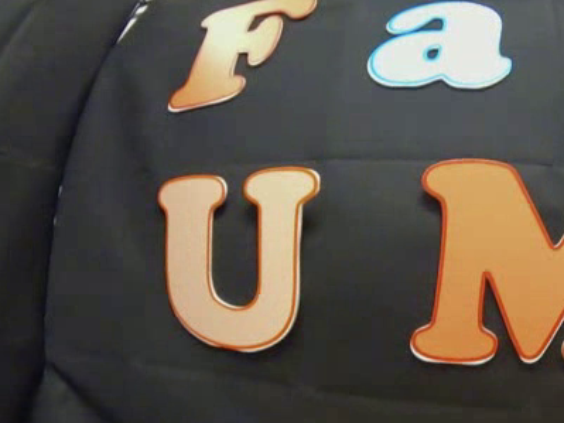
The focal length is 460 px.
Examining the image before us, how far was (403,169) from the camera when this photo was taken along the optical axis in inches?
27.19

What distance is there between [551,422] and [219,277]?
618 mm

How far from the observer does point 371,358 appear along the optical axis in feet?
2.11

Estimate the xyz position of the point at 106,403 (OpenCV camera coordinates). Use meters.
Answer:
(-0.425, 0.424, 0.875)

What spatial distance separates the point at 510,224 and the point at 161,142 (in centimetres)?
70.7

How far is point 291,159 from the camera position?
78.4 centimetres

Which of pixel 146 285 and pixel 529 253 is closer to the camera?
pixel 529 253

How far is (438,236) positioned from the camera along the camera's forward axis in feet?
2.10

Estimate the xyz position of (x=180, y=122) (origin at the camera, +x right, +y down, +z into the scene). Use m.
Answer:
(-0.224, -0.215, 0.927)

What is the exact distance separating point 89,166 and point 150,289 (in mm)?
396

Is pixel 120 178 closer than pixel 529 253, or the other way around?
pixel 529 253

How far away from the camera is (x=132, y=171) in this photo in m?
0.96

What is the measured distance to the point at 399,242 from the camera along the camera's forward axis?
66.2 cm

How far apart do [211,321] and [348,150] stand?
403mm

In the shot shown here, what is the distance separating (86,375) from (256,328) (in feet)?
1.59

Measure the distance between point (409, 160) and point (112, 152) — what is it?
2.235 ft

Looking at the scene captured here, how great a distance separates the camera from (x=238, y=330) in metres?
0.75

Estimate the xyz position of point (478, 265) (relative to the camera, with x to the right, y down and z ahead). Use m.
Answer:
(0.277, 0.083, 0.591)

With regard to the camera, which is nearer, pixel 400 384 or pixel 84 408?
pixel 400 384

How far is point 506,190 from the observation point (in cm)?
60.0

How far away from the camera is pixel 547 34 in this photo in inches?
25.55
